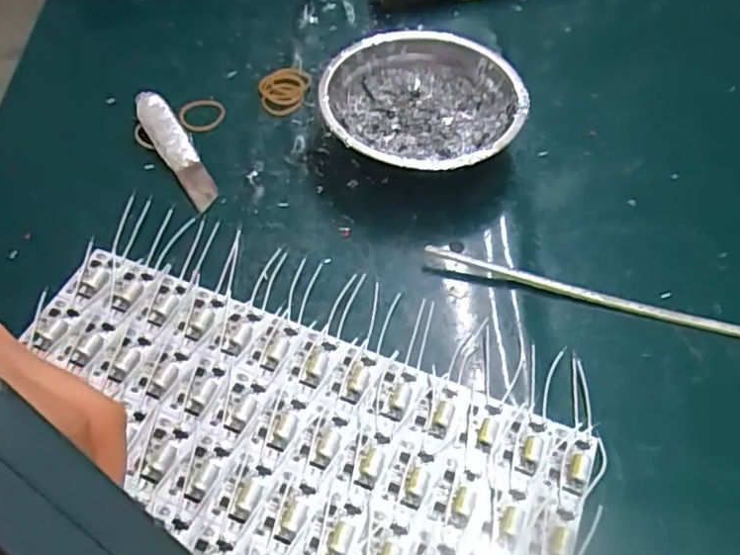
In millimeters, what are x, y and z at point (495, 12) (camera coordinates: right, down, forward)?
(102, -215, 481)

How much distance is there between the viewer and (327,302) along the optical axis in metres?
0.328

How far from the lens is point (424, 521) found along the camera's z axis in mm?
265

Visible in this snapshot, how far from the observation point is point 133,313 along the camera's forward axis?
0.326m

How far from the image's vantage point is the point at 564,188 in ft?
1.239

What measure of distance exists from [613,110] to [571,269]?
0.454 feet

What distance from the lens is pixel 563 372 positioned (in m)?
0.304

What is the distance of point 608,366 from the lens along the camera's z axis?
0.304m

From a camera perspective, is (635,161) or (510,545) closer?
(510,545)

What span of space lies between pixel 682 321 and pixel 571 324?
60 mm

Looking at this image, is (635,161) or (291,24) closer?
(635,161)

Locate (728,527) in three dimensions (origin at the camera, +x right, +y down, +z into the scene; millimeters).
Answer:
(162, 113, 261)

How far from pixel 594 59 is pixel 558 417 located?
0.284 metres

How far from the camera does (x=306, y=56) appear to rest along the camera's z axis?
462mm

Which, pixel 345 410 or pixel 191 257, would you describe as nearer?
pixel 345 410

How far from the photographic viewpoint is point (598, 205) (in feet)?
1.200

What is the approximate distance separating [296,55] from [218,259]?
18.9cm

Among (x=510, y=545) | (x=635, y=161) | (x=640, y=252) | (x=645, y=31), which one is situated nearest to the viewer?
(x=510, y=545)

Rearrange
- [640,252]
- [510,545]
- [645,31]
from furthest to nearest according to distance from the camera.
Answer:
[645,31]
[640,252]
[510,545]

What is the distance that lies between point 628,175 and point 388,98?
0.170 metres

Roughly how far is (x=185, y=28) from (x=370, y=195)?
263 mm

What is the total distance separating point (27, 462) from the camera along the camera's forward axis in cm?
13.7

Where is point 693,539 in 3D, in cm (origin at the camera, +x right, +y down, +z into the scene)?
(14.4, 11.7, 26.0)
